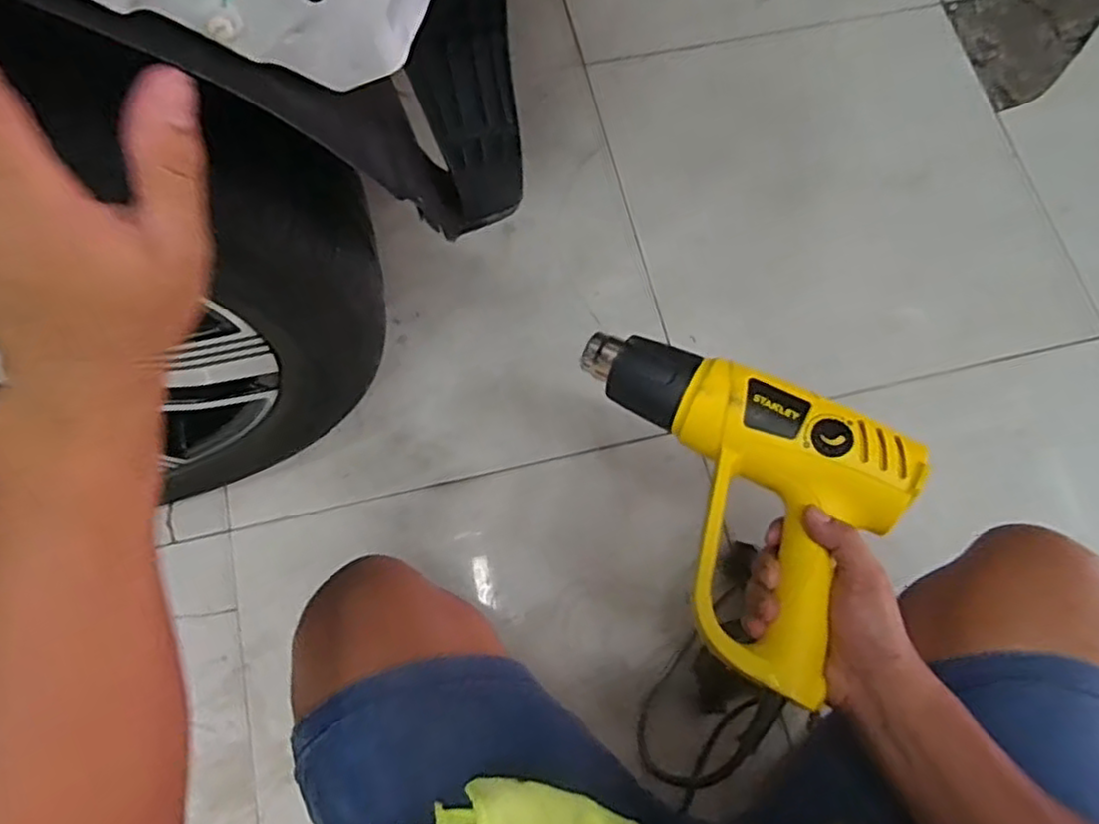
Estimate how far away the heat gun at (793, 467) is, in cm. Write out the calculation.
Edge pixels: (580, 358), (910, 507)
True size ≈ 25.3 cm
Apparent size = √((910 − 580)² + (507 − 358)²) = 362 px
Focal length ≈ 680 px
Distance from the camera = focal length × true size ÷ apparent size = 680 × 25.3 ÷ 362 = 47.5 cm
